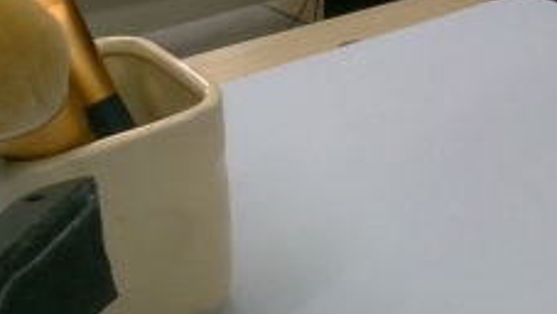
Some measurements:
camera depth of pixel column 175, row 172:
186 mm
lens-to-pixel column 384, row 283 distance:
261 mm
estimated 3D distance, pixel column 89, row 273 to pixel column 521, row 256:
250 mm
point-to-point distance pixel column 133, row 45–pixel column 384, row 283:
161 mm
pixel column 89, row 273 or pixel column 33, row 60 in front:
Pixel column 89, row 273
